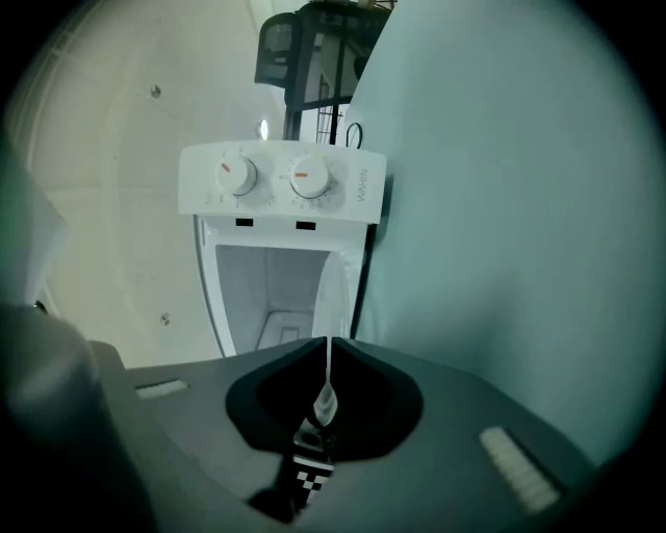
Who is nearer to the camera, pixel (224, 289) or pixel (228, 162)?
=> Pixel (228, 162)
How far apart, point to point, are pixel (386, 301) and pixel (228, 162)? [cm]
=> 21.3 centimeters
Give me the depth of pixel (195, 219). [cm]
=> 15.6 centimeters
